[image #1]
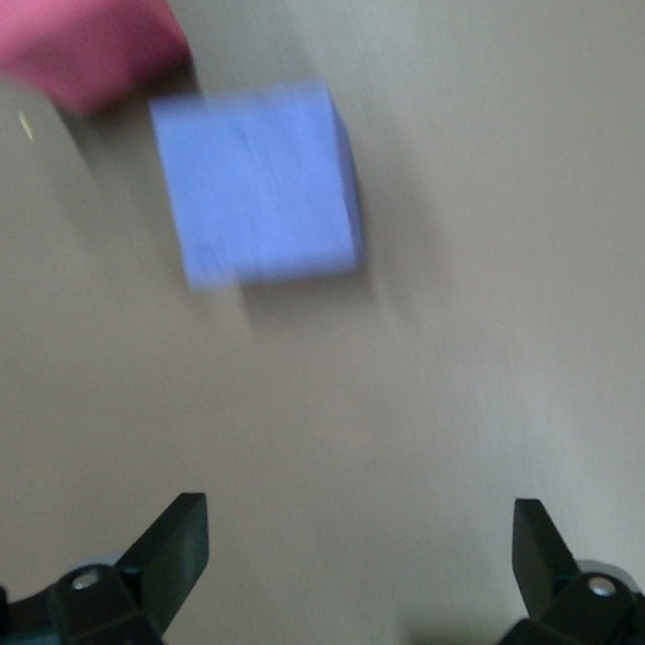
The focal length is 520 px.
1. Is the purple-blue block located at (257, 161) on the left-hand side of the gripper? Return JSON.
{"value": true}
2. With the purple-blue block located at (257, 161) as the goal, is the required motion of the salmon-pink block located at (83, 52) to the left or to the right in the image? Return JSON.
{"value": "right"}
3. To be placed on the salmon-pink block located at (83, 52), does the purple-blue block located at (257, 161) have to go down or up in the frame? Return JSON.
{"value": "up"}
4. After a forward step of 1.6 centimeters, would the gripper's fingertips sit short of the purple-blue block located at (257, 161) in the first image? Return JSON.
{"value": true}
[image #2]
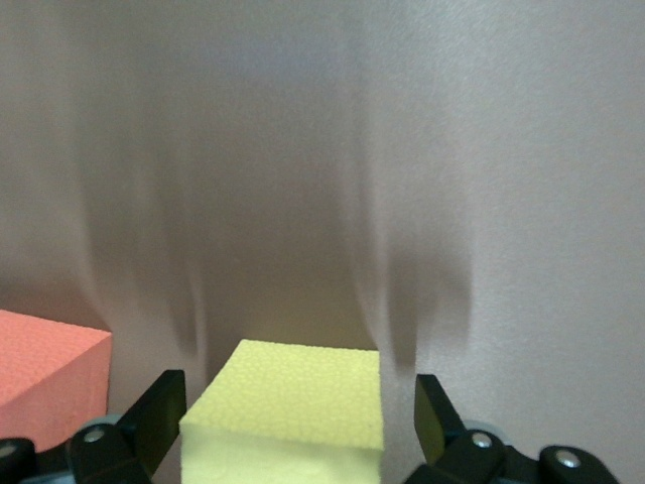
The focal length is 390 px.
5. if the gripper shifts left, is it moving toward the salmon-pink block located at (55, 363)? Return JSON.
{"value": true}
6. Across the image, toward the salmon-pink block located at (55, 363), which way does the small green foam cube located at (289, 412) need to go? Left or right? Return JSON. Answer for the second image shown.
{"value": "left"}
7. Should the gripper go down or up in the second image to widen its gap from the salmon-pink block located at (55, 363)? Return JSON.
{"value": "down"}
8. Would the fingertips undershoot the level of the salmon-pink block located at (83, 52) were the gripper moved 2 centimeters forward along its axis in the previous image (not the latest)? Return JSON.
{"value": true}
